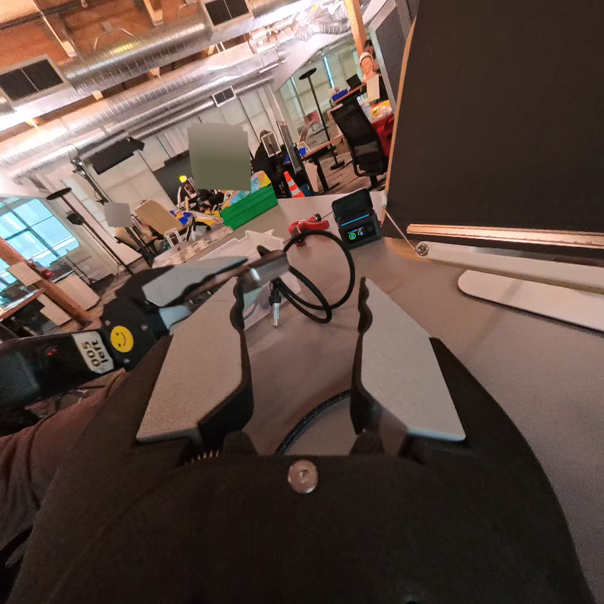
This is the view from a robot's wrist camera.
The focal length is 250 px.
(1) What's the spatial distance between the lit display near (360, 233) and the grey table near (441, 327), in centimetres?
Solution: approx. 27.3 cm
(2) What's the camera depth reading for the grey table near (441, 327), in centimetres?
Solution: approx. 27.2 cm
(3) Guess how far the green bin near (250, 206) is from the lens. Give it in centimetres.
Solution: approx. 121.6 cm
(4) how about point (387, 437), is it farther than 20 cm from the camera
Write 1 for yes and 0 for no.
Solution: 0
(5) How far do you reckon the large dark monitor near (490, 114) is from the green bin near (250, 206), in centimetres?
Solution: approx. 114.8 cm
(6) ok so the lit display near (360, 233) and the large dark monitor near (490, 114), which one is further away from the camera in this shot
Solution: the lit display
